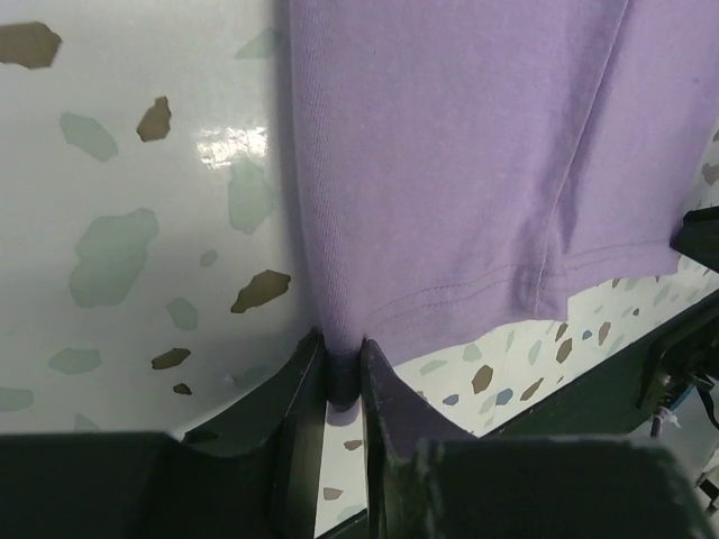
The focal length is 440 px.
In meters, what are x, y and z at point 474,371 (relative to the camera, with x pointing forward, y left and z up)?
(0.214, -0.053, -0.048)

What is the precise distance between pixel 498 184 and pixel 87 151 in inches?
4.99

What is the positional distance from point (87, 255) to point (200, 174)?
32 millimetres

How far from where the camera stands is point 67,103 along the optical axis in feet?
0.282

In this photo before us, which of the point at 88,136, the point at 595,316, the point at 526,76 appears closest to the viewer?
the point at 88,136

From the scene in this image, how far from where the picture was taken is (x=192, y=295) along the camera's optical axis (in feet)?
0.389

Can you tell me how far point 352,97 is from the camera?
0.115 m

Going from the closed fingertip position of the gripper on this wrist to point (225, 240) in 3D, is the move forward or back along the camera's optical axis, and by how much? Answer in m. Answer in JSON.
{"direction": "back", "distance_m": 0.032}

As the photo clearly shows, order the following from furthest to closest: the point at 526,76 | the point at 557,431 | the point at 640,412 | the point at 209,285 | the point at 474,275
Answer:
the point at 640,412
the point at 557,431
the point at 474,275
the point at 526,76
the point at 209,285

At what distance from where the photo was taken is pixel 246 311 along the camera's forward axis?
0.426 feet

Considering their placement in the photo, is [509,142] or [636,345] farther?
[636,345]

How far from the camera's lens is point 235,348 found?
0.133 meters

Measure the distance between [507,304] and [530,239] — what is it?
0.100 ft

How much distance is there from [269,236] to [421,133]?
5.5cm

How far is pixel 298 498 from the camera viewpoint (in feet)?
0.261

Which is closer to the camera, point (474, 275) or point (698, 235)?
point (474, 275)

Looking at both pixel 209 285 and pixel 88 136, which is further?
pixel 209 285

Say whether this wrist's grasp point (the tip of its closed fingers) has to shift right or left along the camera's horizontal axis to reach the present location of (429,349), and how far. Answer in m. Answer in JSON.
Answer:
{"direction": "right", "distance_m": 0.034}

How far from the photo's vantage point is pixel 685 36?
18.3 centimetres

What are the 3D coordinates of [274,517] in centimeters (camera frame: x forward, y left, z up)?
(6.1, 1.3, -3.4)

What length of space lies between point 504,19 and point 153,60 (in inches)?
3.96

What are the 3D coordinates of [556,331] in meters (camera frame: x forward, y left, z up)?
(0.243, -0.106, -0.033)

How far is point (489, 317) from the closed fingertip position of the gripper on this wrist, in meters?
0.074

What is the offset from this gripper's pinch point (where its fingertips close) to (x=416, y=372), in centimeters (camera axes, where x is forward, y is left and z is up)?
(4.0, -2.9, -1.8)

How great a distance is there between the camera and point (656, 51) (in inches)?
6.97

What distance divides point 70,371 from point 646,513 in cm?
12.3

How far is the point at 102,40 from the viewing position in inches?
3.34
